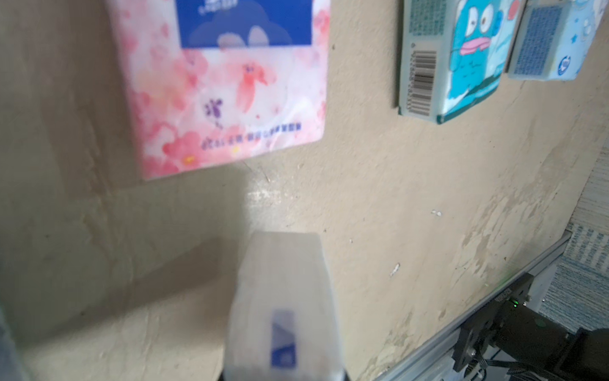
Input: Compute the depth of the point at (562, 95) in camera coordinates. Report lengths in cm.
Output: Looking through the camera, the point at (562, 95) is about 28.7 centimeters away.
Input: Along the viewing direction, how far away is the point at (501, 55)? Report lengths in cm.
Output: The camera sees the point at (501, 55) at a depth of 13.2 centimeters.
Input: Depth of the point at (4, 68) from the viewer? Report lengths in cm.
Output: Along the camera's viewing axis, the point at (4, 68) is 5.8 centimeters out.
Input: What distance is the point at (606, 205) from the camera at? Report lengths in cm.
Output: From where the picture was taken, the point at (606, 205) is about 53.5 centimeters away.
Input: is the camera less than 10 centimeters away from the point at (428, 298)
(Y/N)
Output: N
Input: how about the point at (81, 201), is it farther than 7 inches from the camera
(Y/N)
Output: N
